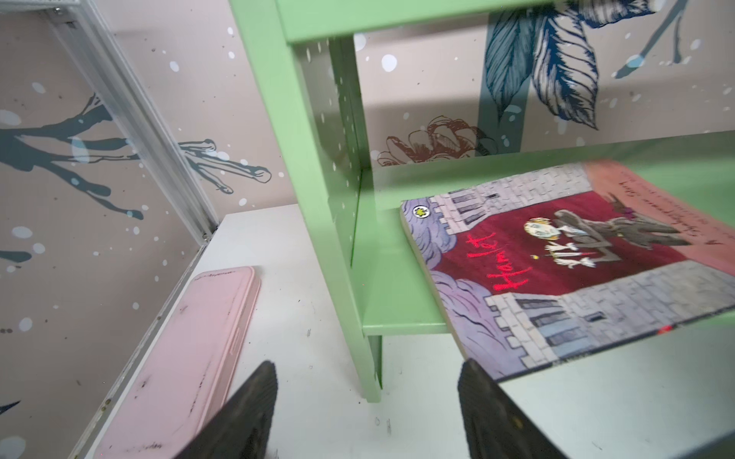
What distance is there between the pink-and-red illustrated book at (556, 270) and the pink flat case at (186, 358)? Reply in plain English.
Just about 336 mm.
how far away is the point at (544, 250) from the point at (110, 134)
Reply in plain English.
It's about 547 mm.
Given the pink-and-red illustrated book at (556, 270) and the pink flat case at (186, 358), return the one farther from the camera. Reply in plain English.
It would be the pink flat case.
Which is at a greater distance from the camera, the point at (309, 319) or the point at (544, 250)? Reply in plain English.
The point at (309, 319), it's more distant.
